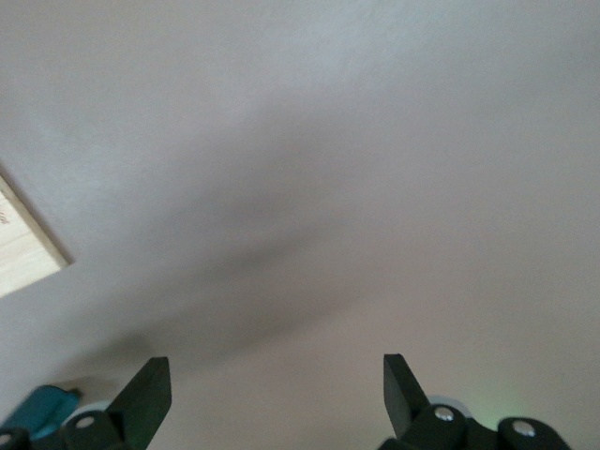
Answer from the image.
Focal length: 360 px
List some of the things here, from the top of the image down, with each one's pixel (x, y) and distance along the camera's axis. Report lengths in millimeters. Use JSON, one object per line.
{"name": "light wooden board", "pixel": [27, 254], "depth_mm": 481}
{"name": "teal object", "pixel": [43, 412], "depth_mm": 545}

